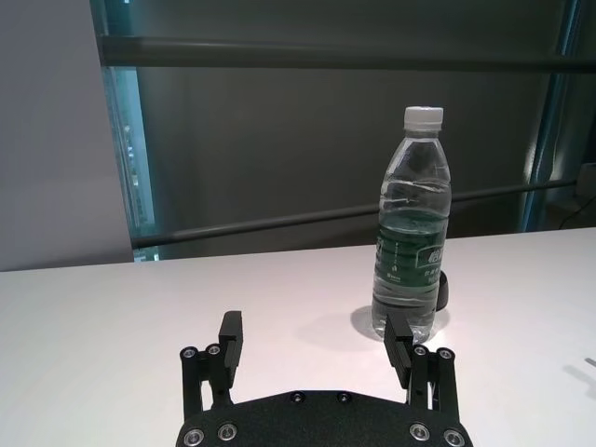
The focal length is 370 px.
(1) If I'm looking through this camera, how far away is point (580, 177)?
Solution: 1.070 m
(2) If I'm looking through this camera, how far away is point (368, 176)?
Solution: 1.082 m
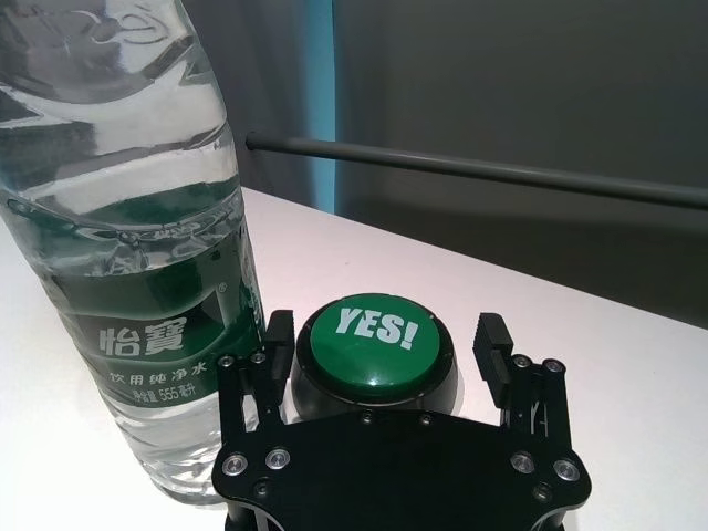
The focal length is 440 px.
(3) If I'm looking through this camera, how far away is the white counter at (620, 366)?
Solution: 0.242 m
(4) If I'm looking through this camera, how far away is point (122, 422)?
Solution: 0.151 m
